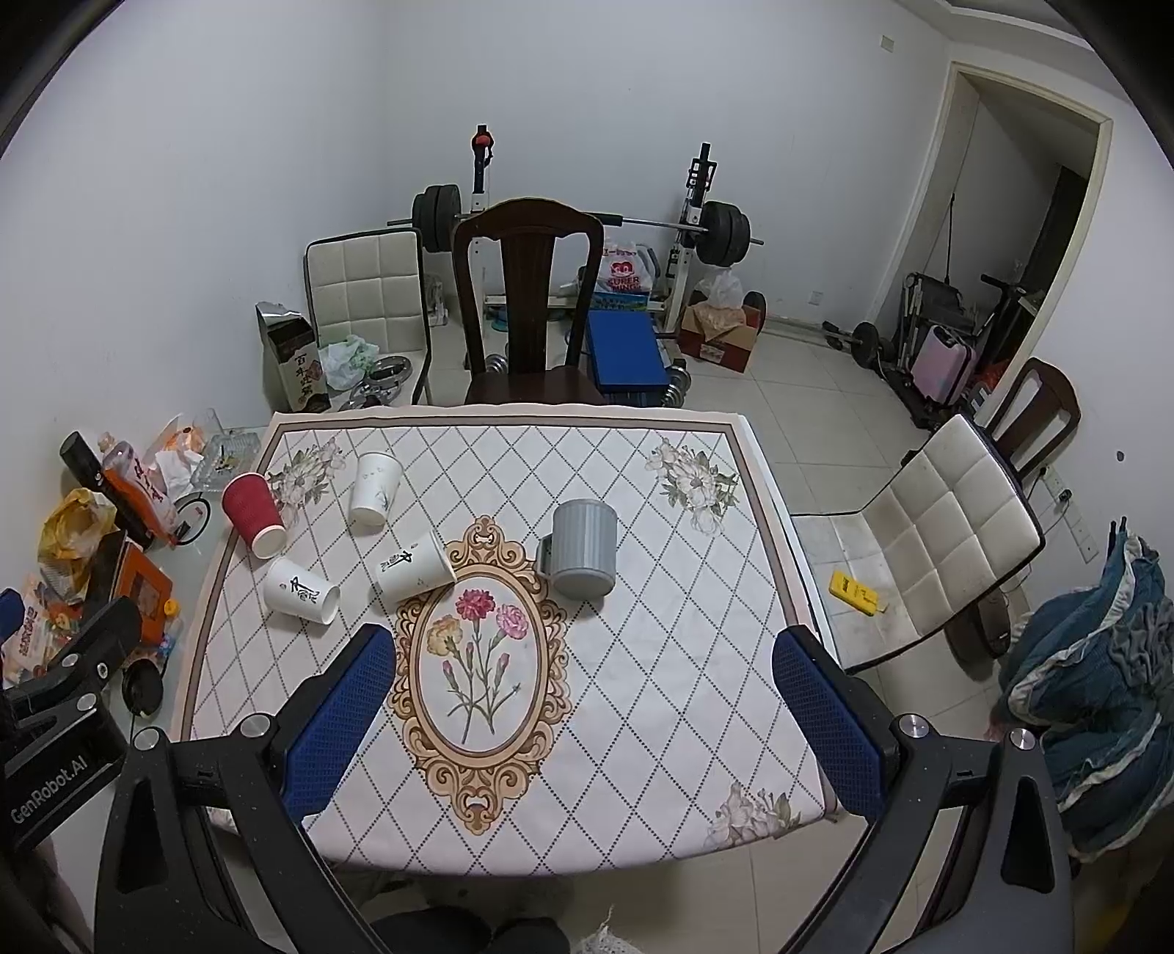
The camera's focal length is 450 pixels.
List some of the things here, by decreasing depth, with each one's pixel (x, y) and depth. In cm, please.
cardboard box: [731, 349], 206.0 cm
pink suitcase: [944, 362], 185.7 cm
barbell: [722, 237], 165.2 cm
white cushioned chair: [368, 285], 117.7 cm
dark wooden chair: [527, 230], 104.9 cm
cardboard box: [293, 377], 98.5 cm
yellow object: [862, 598], 89.6 cm
white cushioned chair: [953, 524], 76.9 cm
glass ashtray: [227, 456], 62.2 cm
white paper cup: [378, 475], 56.9 cm
gray mug: [578, 558], 50.5 cm
red paper cup: [248, 501], 50.3 cm
white paper cup: [424, 565], 49.3 cm
white paper cup: [289, 588], 44.8 cm

